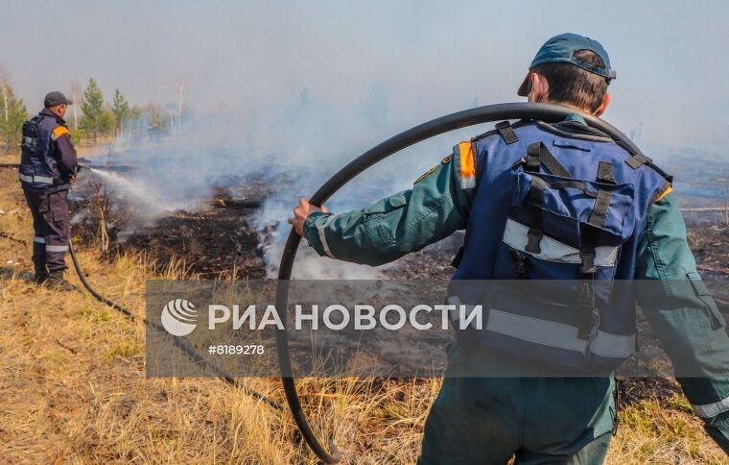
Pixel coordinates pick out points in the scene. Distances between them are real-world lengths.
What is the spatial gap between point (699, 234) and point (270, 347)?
19.3 ft

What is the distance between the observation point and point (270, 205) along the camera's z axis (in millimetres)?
8945

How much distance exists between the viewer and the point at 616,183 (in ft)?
4.74

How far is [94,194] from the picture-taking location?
1004cm

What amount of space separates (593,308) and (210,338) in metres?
3.58

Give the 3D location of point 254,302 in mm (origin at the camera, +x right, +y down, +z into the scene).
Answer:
(-1125, 712, 5227)

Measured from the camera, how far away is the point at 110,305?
517cm

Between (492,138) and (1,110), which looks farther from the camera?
(1,110)

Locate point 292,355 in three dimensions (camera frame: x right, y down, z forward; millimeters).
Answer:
(-566, 963, 3988)

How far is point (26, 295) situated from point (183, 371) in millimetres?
2699

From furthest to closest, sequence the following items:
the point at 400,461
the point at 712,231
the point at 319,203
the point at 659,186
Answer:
1. the point at 712,231
2. the point at 400,461
3. the point at 319,203
4. the point at 659,186

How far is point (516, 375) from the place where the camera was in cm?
161

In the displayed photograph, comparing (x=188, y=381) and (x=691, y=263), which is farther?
(x=188, y=381)

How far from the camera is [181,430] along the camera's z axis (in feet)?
10.4

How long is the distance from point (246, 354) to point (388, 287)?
1.80 metres

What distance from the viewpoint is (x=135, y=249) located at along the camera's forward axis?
6953 mm

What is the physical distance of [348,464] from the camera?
309 cm

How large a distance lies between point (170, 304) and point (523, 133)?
4.38m

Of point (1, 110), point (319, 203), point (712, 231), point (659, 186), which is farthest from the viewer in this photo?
point (1, 110)

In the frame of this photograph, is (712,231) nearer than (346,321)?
No

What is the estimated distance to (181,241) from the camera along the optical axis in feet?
23.9

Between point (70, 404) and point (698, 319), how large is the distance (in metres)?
3.64

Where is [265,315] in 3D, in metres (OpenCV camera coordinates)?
(-0.93, 0.78, 4.77)
